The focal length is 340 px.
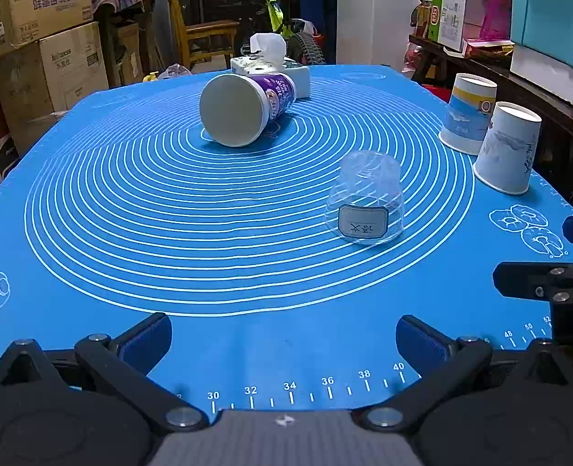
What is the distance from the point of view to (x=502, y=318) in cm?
18.0

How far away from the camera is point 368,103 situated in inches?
18.60

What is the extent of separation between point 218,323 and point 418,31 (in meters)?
1.392

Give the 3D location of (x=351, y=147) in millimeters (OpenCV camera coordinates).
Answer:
(70, -91, 355)

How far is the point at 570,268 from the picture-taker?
0.106 metres

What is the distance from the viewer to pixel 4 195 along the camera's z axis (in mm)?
313

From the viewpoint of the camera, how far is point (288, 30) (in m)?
1.091

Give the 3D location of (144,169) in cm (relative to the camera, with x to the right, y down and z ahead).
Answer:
(-14.9, -6.7, 33.5)

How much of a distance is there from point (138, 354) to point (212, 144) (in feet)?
0.994

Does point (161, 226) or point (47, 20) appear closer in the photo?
point (161, 226)

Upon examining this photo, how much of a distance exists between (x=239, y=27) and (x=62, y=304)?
1911mm

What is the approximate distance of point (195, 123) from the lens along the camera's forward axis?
42.2 centimetres

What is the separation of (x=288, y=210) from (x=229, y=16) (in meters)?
3.032

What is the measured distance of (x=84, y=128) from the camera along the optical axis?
0.454 m

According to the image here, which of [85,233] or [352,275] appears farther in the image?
[85,233]

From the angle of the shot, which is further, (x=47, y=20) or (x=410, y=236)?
(x=47, y=20)

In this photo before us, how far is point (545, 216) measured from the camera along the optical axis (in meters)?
0.258
